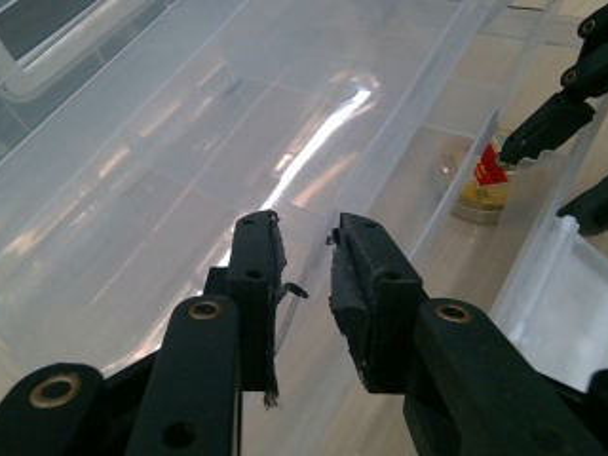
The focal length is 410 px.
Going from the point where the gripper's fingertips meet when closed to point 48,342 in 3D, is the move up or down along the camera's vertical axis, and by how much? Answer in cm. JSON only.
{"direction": "down", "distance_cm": 6.5}

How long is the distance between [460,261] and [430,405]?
9.12 inches

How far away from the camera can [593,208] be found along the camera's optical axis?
0.18 meters

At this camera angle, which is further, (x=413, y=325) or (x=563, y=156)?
(x=563, y=156)

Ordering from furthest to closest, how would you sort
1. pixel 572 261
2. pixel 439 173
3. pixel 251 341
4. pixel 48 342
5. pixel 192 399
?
pixel 439 173 → pixel 48 342 → pixel 572 261 → pixel 251 341 → pixel 192 399

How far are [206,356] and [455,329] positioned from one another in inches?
1.59

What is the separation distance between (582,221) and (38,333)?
30.0 cm

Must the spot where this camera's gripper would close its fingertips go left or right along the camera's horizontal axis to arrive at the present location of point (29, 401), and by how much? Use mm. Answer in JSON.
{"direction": "left", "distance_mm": 38}

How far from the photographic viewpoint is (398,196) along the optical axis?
0.983 feet

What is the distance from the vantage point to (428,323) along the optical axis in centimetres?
7.1

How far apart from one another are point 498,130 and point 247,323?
29.9 centimetres

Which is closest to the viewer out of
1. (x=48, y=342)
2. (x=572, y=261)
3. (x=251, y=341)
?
(x=251, y=341)

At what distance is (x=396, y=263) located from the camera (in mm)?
84

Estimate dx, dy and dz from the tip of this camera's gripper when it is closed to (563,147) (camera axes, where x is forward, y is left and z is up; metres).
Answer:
(0.118, -0.137, 0.050)

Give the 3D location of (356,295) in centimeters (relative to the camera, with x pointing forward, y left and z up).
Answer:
(8.5, -1.0, -1.4)

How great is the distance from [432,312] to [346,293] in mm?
19

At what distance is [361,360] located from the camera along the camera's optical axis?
83 mm

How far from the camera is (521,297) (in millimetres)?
168

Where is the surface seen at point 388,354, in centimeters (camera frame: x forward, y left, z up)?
(8.0, -1.6, -2.4)

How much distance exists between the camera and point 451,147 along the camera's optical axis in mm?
311

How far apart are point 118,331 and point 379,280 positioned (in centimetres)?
22.0

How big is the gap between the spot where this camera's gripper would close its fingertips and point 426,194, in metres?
0.21

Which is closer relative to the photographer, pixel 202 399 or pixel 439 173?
pixel 202 399

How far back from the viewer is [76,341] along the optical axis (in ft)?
0.80

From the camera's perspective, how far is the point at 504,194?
0.28 metres

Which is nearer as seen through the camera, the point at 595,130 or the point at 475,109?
the point at 595,130

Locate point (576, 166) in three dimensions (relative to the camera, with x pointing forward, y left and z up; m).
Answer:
(0.199, -0.125, 0.028)
